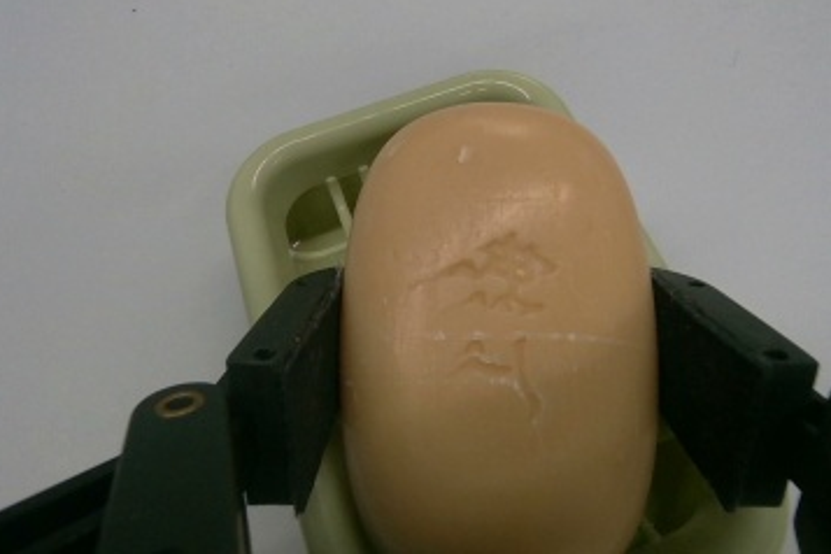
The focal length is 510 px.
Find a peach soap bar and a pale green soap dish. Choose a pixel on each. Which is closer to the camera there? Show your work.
Peach soap bar: pixel (499, 415), depth ≈ 7.3 cm
Pale green soap dish: pixel (301, 175), depth ≈ 12.6 cm
Compare the depths: 7.3 < 12.6
Closer to the camera: peach soap bar
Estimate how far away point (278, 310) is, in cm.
8.1
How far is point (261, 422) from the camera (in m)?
0.07
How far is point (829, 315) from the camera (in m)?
0.13
